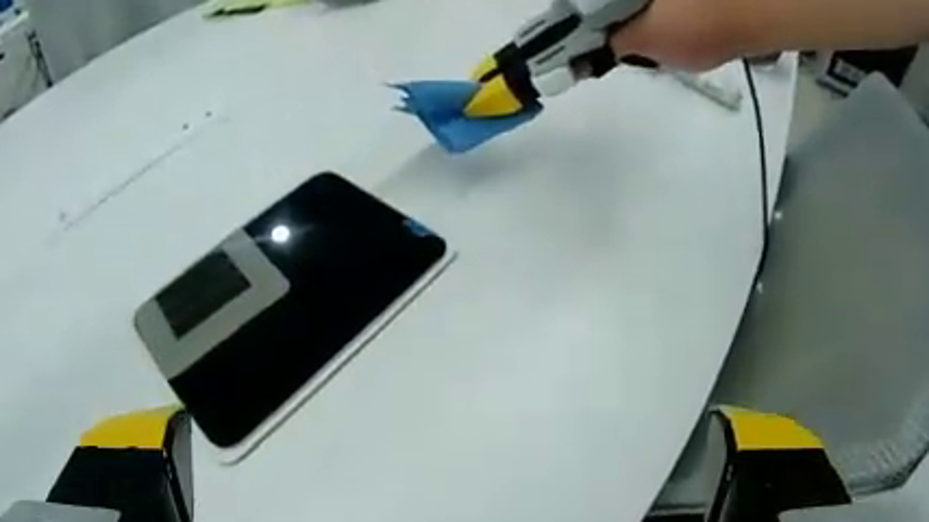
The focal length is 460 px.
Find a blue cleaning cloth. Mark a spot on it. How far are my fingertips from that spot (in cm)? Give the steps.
Where the fingertips would meet: pixel (427, 392), depth ≈ 12.4 cm
Blue cleaning cloth: pixel (438, 103), depth ≈ 36.9 cm
Forward = object depth − fingertip depth = 36.9 − 12.4 = 24.5 cm
Right of the fingertips ≈ 0.4 cm
Down from the fingertips ≈ -14.1 cm
Total distance = √(forward² + right² + down²) = √(24.5² + 0.4² + (-14.1)²) = 28.3 cm
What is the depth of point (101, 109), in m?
0.60
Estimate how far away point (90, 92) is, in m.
0.66
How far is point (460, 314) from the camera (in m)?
0.32
